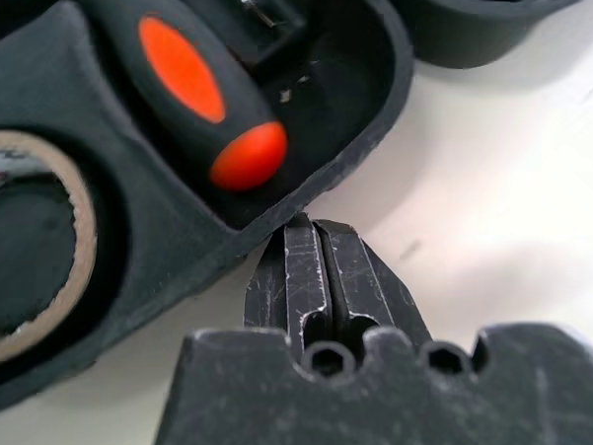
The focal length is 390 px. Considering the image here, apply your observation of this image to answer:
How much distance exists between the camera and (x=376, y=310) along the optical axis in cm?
6.3

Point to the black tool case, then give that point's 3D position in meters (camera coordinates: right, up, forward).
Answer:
(364, 150), at (0.015, 0.016, 0.086)

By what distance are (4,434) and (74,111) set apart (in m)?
0.08

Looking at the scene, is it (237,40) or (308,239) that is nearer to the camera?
(308,239)

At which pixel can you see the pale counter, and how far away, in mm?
(505, 179), 114 mm

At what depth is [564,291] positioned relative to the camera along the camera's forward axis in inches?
4.17

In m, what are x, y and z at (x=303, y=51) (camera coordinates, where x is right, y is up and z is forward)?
(0.002, 0.053, 0.121)

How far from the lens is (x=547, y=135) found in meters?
0.12

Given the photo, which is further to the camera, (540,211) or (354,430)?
(540,211)

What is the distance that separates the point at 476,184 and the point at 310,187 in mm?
61

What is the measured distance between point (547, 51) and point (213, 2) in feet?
0.35

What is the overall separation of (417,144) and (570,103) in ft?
0.16

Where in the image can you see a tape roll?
[68,268]

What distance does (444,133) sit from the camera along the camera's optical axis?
0.383 feet

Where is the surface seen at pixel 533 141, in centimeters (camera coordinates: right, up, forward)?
(7.0, 2.4, 11.7)

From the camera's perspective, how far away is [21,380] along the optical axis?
7.9 cm

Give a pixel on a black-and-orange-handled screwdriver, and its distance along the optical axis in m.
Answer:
(190,92), 0.098 m

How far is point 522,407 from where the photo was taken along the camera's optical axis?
43 mm

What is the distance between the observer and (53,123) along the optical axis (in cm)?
9.9

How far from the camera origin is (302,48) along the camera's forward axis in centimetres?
12.0

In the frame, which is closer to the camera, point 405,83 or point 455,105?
point 405,83
